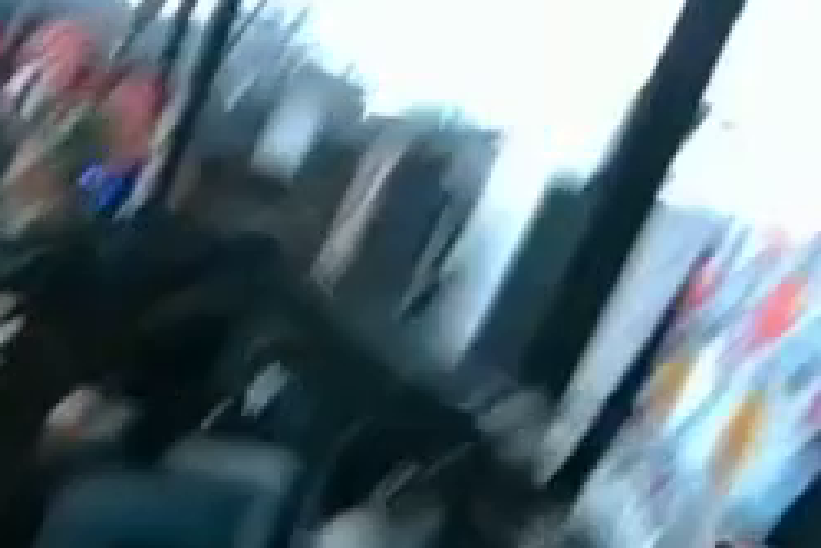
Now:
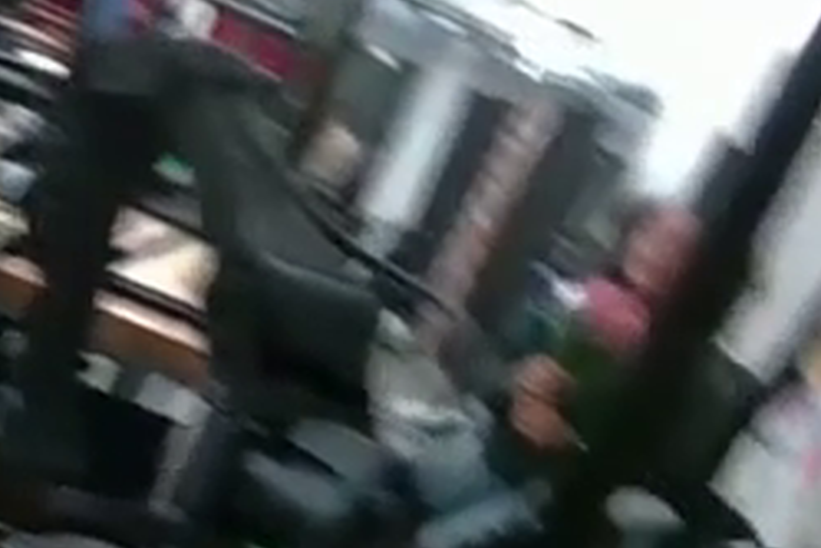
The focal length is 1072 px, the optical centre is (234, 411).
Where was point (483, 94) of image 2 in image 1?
[334, 136]
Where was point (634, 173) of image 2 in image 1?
[483, 211]
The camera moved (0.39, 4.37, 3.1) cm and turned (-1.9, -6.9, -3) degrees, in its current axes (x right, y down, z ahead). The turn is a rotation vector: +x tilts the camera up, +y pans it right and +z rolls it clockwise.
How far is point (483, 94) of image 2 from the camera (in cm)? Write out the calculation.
Match in image 1: (334, 136)
Lens distortion: small
Without the rotation = (334, 136) rotated by (1.9, 6.9, 3) degrees = (484, 101)
Parallax in y = 101 − 94 = 7 px, too small to triangulate
Estimated depth ≈ 487.5 cm
